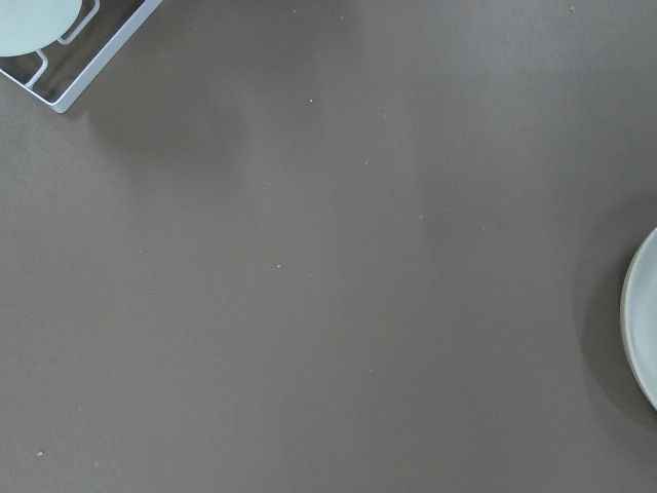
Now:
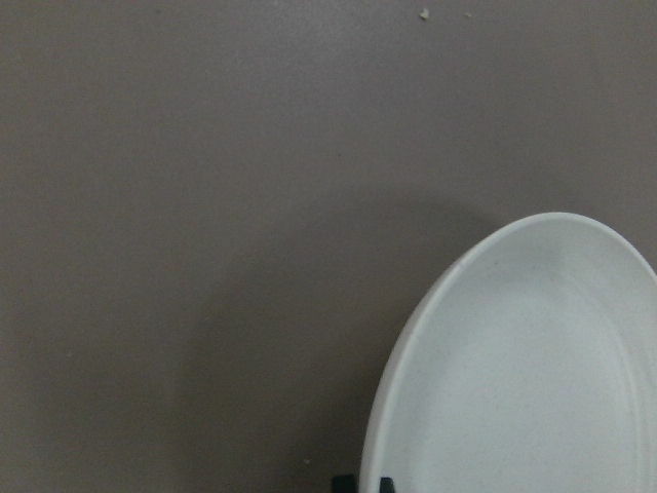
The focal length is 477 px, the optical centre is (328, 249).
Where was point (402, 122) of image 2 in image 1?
out of view
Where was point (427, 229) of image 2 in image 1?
out of view
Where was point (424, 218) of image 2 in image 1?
out of view
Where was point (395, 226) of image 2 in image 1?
out of view
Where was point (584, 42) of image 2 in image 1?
out of view
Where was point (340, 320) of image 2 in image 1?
out of view
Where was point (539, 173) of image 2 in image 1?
out of view
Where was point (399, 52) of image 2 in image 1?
out of view
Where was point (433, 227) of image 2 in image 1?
out of view
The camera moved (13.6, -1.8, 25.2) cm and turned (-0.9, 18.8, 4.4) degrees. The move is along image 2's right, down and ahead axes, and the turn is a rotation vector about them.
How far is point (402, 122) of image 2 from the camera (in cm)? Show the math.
Match in image 1: out of view, so can't triangulate
Estimated depth ≈ 22.2 cm
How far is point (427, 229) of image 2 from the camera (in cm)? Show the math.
Match in image 1: out of view, so can't triangulate
Estimated depth ≈ 22.0 cm
